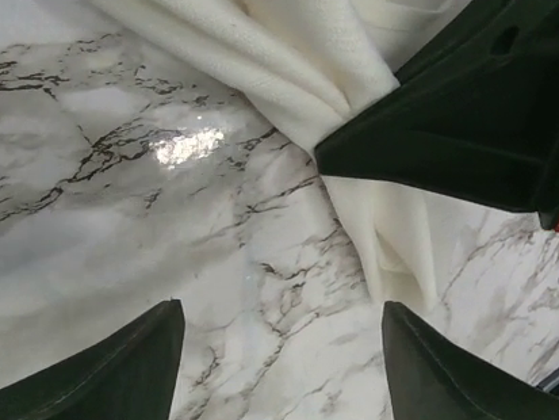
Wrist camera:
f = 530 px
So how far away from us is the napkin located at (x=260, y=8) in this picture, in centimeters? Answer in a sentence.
It's 16.0 cm away.

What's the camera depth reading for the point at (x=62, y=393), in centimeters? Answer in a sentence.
I'd say 8.3 cm.

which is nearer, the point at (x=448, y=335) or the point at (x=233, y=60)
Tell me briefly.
Closer: the point at (x=233, y=60)

